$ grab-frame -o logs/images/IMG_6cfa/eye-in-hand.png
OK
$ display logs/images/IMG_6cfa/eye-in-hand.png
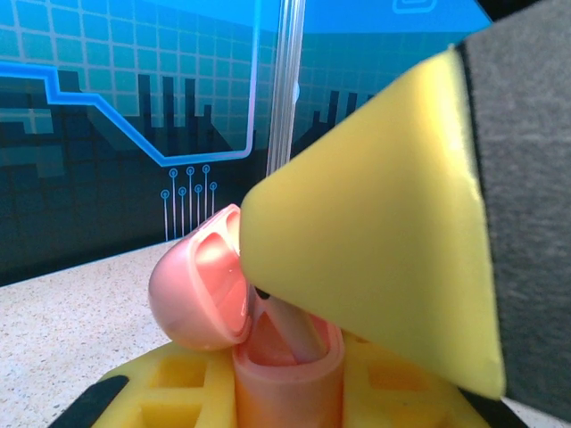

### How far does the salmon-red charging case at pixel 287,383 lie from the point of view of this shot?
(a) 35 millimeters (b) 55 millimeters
(b)

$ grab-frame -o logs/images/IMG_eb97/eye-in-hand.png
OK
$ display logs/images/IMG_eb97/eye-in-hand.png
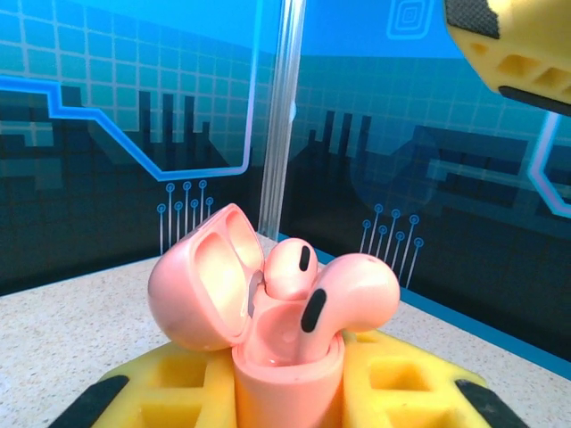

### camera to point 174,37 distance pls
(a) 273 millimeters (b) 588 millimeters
(b)

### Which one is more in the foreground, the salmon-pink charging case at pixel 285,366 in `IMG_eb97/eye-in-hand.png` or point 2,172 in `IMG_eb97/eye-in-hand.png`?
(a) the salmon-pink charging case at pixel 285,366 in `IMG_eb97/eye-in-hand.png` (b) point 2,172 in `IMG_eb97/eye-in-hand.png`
(a)

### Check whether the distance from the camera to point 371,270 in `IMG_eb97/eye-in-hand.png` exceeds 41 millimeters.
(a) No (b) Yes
(b)

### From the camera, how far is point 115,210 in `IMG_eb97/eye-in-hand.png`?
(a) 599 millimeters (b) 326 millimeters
(a)

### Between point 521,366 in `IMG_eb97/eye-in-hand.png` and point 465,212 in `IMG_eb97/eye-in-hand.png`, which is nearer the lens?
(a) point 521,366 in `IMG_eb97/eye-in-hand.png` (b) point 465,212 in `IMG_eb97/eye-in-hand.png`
(a)

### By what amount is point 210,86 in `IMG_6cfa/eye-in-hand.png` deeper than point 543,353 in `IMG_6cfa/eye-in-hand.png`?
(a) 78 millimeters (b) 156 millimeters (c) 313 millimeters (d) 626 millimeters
(d)

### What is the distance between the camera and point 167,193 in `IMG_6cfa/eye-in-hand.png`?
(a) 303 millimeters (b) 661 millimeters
(b)

